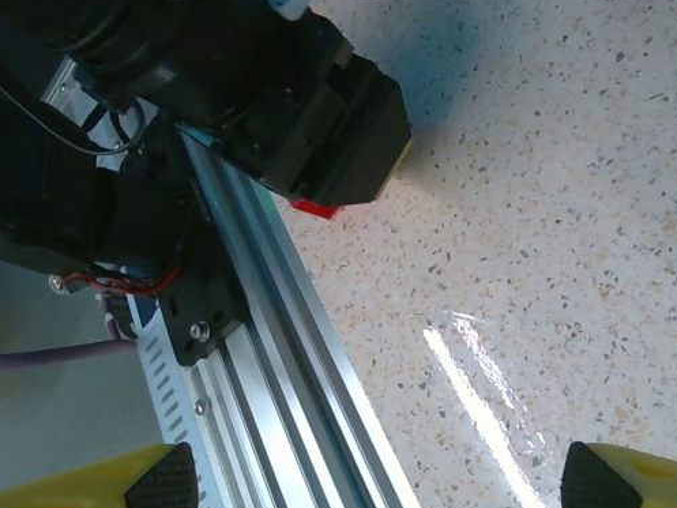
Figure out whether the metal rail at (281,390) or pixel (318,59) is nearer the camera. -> pixel (318,59)
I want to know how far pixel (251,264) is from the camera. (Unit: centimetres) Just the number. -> 35.4
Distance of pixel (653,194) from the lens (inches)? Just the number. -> 8.1
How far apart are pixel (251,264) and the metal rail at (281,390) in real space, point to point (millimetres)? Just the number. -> 85
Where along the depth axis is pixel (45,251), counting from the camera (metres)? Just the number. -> 0.303
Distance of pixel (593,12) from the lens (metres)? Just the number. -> 0.233
